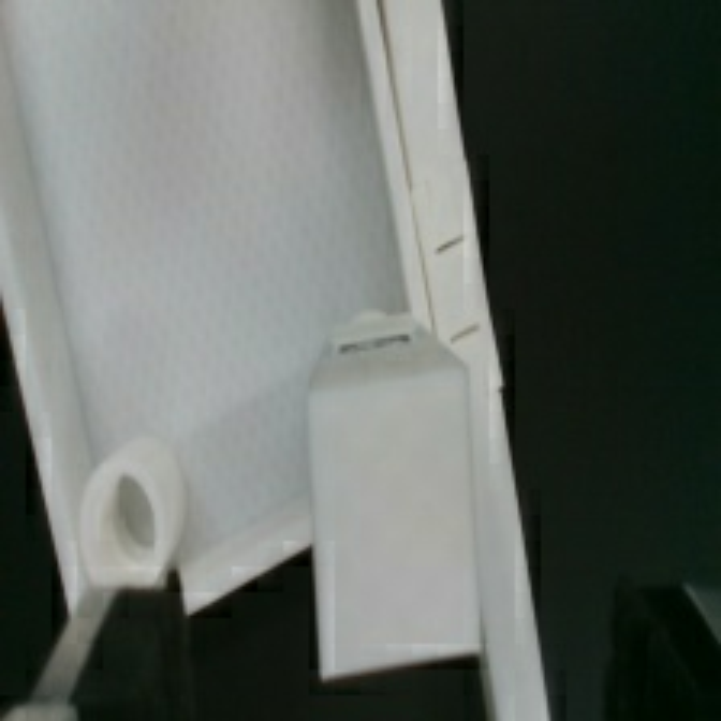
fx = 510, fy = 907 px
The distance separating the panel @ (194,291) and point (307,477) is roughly 66mm.
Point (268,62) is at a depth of 212mm.
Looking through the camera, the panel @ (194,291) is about 217mm away.
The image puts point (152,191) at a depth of 214mm.
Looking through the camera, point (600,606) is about 232mm away.
